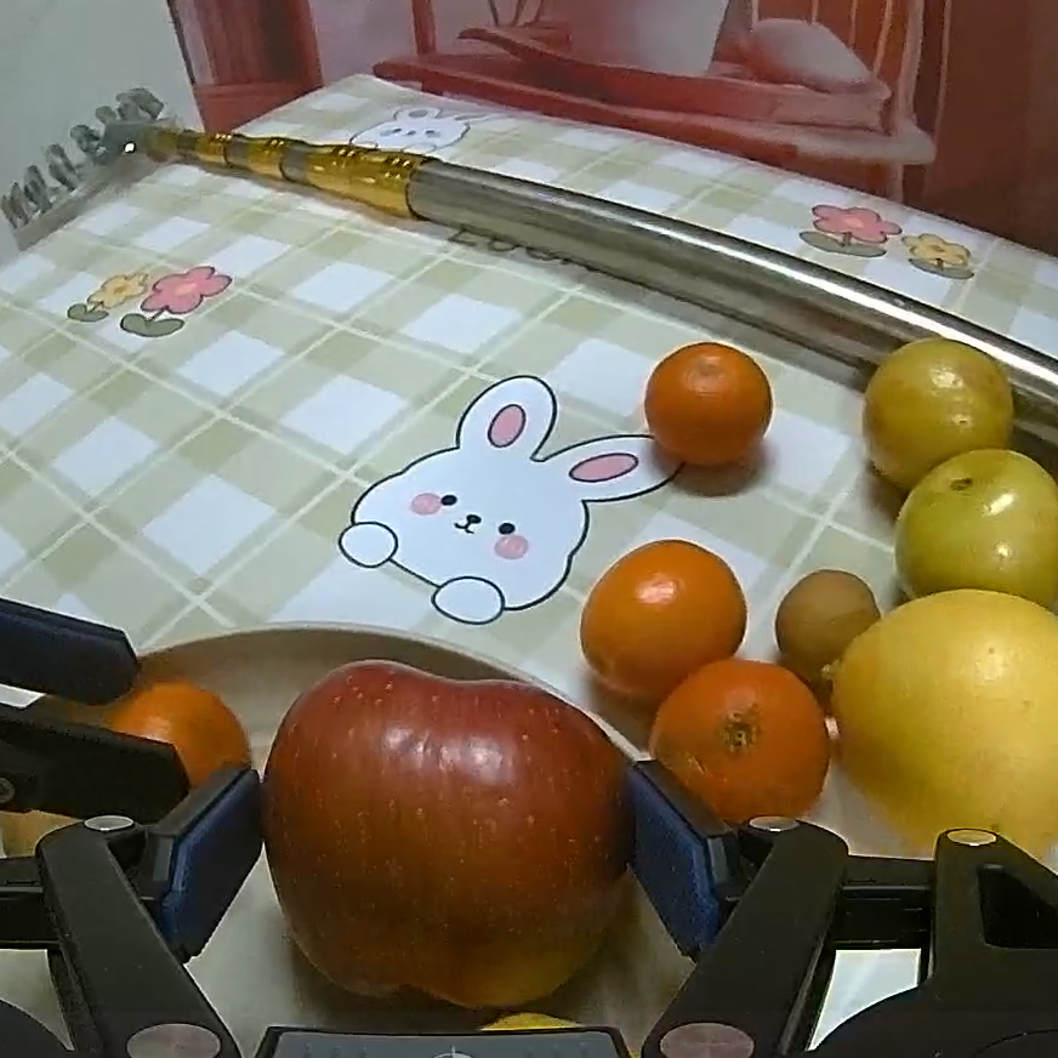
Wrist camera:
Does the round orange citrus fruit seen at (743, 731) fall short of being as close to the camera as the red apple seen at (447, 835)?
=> Yes.
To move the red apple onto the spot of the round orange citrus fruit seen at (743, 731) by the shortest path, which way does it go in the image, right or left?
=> Right.
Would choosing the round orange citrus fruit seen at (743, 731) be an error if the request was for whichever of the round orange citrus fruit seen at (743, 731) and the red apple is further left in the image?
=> Yes.
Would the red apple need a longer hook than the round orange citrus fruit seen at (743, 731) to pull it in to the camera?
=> No.
